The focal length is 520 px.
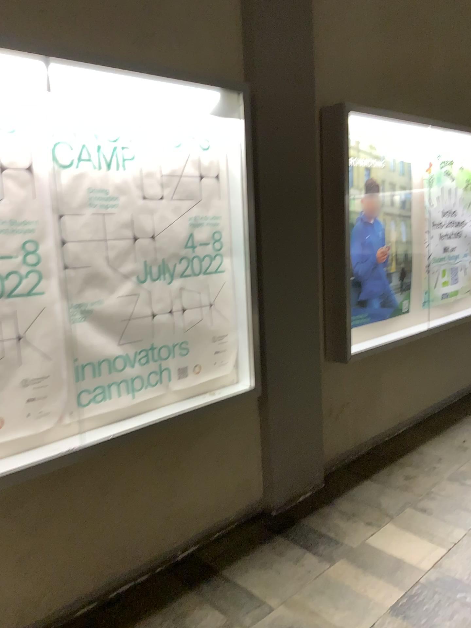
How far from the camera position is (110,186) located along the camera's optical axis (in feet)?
6.89

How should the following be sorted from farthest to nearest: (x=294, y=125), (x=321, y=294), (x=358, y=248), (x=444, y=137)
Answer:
(x=444, y=137), (x=358, y=248), (x=321, y=294), (x=294, y=125)

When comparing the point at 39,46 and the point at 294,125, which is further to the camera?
the point at 294,125

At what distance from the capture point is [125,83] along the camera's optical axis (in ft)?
6.44

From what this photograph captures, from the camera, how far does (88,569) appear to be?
220 centimetres

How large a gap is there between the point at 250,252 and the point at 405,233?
1.52 meters

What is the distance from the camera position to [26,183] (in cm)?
188

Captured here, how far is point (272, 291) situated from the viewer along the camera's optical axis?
273 centimetres

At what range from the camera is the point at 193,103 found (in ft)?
7.32

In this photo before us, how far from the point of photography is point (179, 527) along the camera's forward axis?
2.54 meters

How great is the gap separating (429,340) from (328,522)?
1.91 meters

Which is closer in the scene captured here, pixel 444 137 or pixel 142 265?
pixel 142 265

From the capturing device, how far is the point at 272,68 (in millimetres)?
2592

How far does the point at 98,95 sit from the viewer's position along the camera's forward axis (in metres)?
1.94

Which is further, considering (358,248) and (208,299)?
(358,248)

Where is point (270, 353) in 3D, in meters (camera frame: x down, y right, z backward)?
(0.24, 0.19, -2.76)

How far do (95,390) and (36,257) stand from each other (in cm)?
59

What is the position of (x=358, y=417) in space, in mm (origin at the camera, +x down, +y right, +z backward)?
(740, 832, -3518)

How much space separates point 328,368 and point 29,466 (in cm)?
188

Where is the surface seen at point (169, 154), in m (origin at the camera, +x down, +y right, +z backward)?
(-0.67, -0.28, -2.28)

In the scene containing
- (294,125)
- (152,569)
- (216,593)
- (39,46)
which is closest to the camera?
(39,46)

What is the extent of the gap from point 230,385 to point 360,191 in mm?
1503

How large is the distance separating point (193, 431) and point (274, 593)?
787 mm
